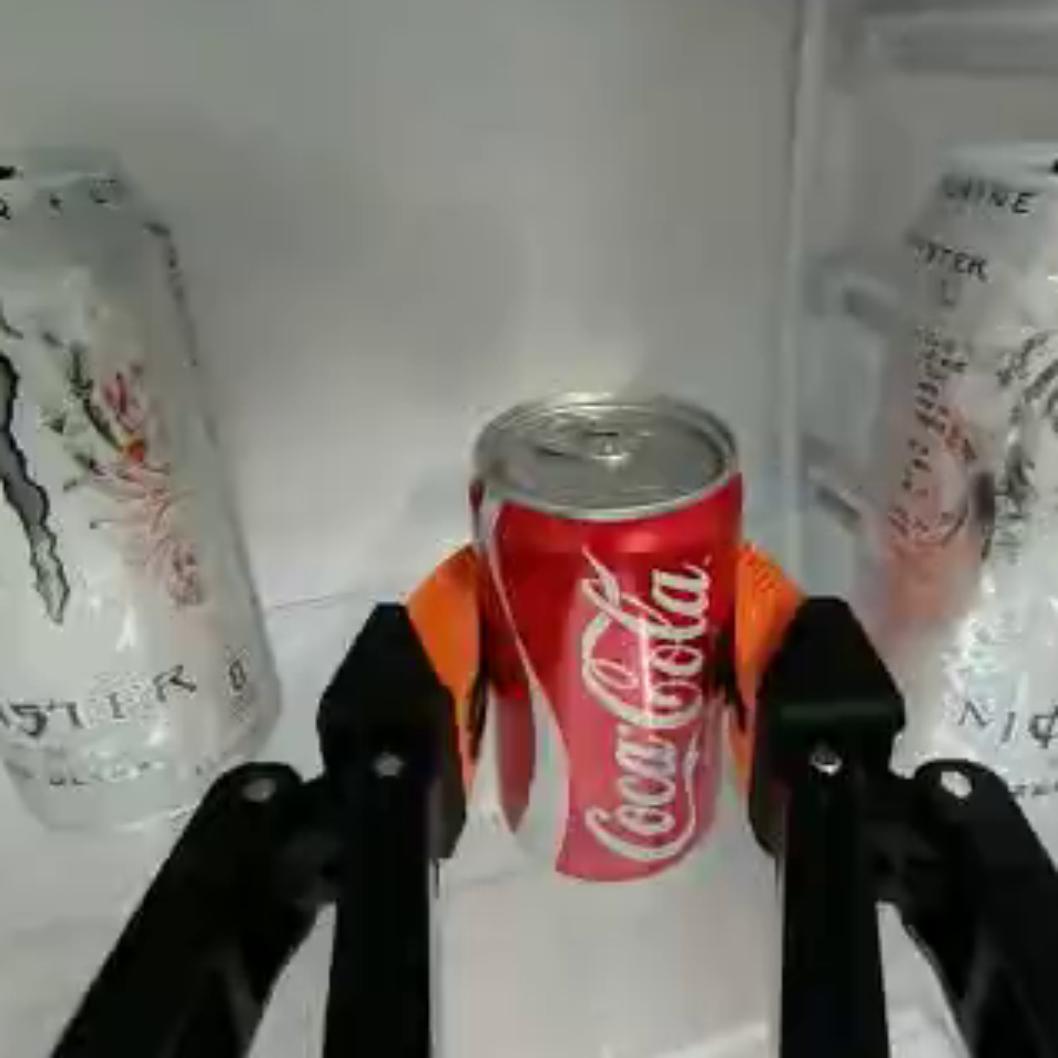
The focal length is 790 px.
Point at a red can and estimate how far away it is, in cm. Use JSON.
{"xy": [610, 497], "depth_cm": 15.0}
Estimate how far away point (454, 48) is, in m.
0.243
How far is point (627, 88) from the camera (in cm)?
26.4
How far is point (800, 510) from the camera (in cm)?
34.5
